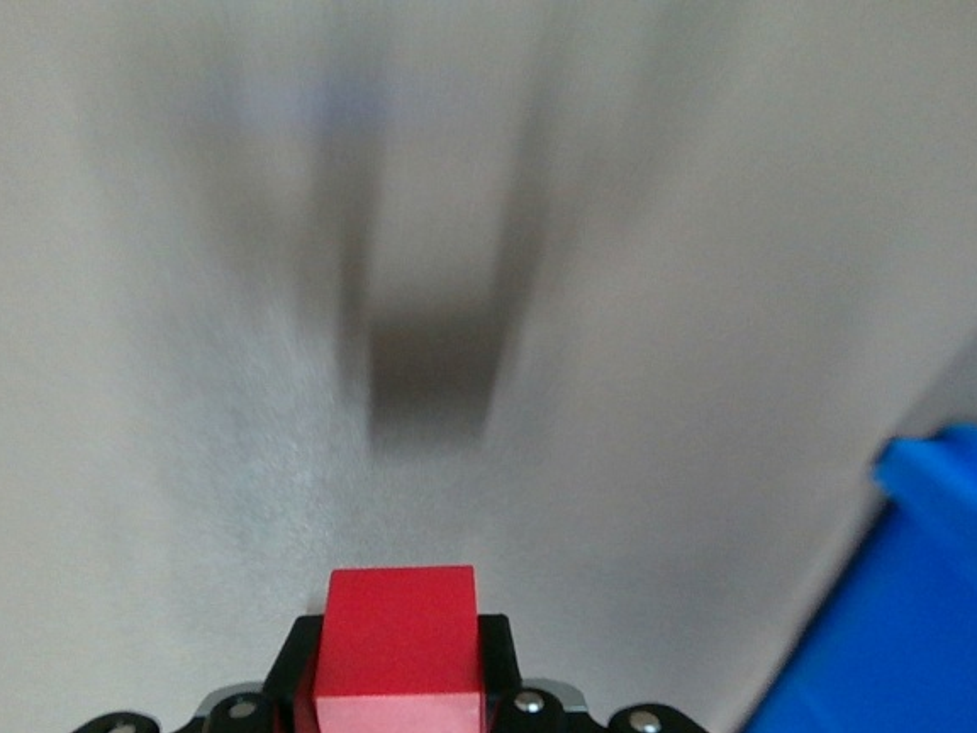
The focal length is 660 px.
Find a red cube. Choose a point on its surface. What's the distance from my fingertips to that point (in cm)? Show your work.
Where the fingertips would meet: pixel (402, 649), depth ≈ 16.4 cm
Red cube: pixel (397, 691), depth ≈ 13.5 cm
Forward = object depth − fingertip depth = 13.5 − 16.4 = -2.9 cm
Right of the fingertips ≈ 0.1 cm
Down from the fingertips ≈ -0.2 cm
Straight-line distance = √(forward² + right² + down²) = √((-2.9)² + 0.1² + (-0.2)²) = 2.9 cm
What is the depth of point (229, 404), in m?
0.20
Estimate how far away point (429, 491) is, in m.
0.23
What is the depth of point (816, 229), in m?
0.19
